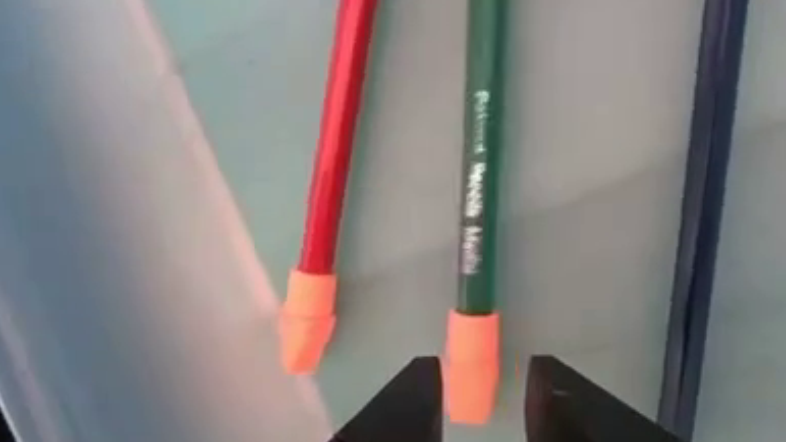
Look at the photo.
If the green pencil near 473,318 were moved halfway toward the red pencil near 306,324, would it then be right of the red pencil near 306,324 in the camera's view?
yes
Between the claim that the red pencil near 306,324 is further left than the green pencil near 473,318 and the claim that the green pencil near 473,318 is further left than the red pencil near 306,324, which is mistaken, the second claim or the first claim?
the second claim
